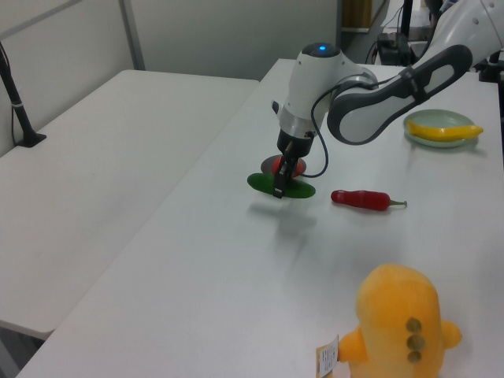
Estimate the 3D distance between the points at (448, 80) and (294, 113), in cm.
28.6
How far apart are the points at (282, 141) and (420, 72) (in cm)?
31.8
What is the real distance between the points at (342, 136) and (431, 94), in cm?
16.5
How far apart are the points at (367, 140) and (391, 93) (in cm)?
9.6
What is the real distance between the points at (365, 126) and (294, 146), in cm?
19.3
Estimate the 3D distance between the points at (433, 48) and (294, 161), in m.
0.37
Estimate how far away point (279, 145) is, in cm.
102.9
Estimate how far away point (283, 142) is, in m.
1.01
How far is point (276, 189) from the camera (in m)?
1.09
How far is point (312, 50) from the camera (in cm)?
89.2
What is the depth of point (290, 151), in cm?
101.3
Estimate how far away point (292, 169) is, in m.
1.05
